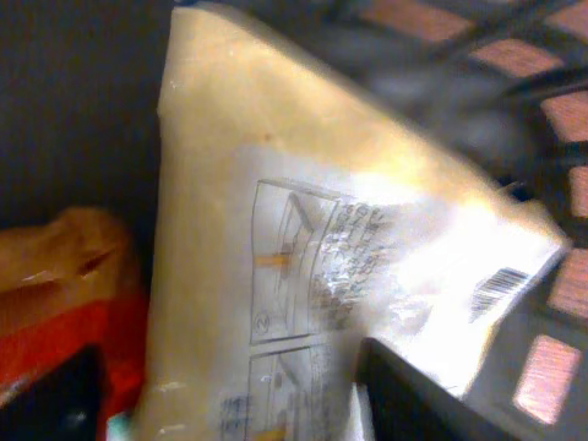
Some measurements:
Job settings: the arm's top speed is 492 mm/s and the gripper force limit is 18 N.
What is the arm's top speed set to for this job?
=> 492 mm/s
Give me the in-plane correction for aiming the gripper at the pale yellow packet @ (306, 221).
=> 0.7 inches right; 1.3 inches up
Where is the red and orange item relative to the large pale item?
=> To the left of it
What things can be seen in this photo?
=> There is a pale packet with printed diagrams and a barcode, a shiny red and orange wrapper, and a dark grid-like surface with reddish patches.
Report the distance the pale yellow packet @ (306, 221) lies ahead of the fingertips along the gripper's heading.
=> 0.4 inches
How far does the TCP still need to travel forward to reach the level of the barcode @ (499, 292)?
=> 1.2 inches
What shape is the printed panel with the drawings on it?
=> The printed panel is roughly rectangular, with rounded corners.
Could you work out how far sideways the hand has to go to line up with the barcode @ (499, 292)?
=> 3.3 inches right
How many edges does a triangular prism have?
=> A triangular prism has nine edges.
